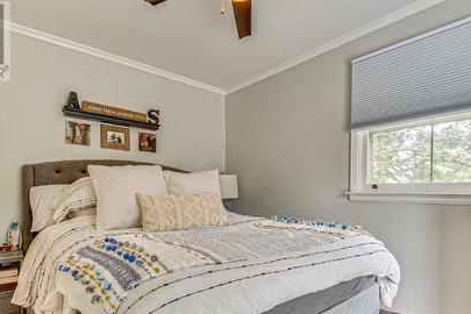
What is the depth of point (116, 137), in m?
2.625
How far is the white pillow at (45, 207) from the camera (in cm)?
202.3
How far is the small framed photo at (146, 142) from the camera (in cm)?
283.6
